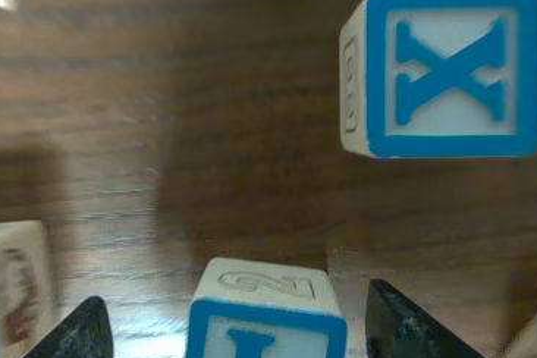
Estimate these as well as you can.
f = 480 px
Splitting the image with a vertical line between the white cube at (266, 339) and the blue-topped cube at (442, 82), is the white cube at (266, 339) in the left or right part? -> left
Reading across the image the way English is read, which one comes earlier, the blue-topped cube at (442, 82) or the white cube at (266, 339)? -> the white cube
